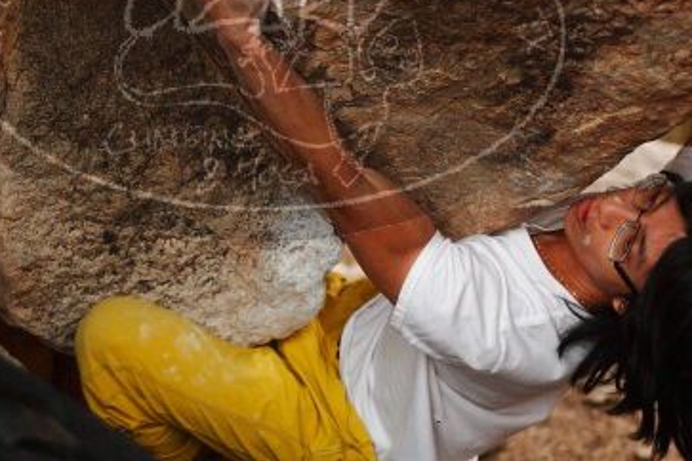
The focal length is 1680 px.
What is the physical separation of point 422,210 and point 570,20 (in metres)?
0.33

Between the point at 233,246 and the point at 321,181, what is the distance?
0.71ft

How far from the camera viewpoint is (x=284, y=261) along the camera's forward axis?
2.27 metres

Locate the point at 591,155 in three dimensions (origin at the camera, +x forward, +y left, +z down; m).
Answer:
(2.18, -0.32, -0.10)

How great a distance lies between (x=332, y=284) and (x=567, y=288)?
1.56 feet

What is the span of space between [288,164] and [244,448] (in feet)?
1.30

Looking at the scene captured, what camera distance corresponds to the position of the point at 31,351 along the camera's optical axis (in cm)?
241

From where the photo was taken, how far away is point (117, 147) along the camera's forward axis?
216 centimetres

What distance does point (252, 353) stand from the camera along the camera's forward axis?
2.26m

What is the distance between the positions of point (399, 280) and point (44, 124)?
49 cm

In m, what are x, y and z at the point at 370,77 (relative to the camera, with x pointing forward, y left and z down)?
(2.10, -0.03, -0.19)

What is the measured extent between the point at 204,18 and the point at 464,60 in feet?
1.08

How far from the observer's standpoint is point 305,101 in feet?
6.71

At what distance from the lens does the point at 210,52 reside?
82.3 inches

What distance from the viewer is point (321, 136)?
2056mm

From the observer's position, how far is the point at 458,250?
2.10 m

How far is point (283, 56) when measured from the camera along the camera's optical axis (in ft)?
6.71

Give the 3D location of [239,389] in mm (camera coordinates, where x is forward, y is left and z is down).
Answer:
(2225, 142, 212)
